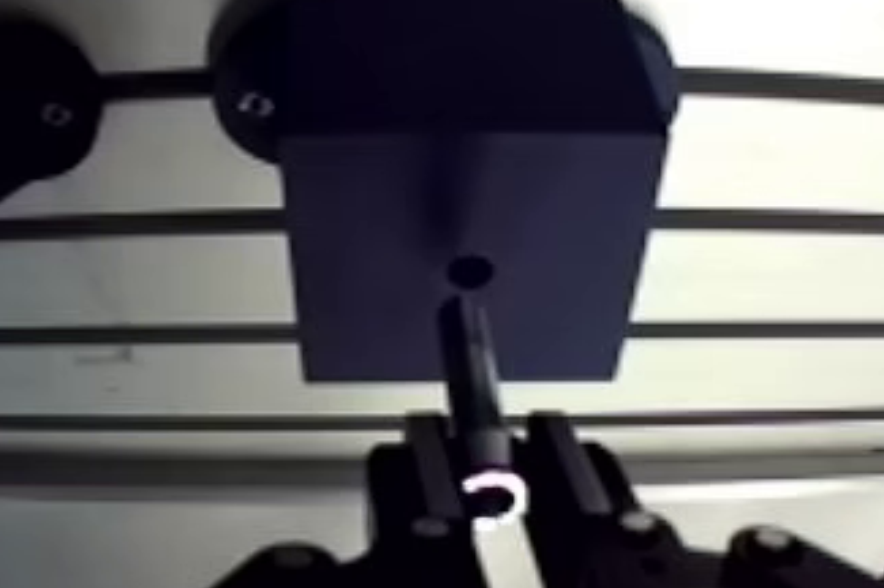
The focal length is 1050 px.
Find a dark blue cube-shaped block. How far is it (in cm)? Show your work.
Position in the image: (477, 74)
Edge pixels: (281, 167), (659, 167)
Size in pixels = 659 − 281 = 378 px
Actual size ≈ 7.3 cm
Depth = focal length × actual size ÷ size in pixels = 1050 × 7.3 ÷ 378 = 20.3 cm
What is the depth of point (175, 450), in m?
0.40
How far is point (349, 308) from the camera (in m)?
0.23
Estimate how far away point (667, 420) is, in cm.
37.4
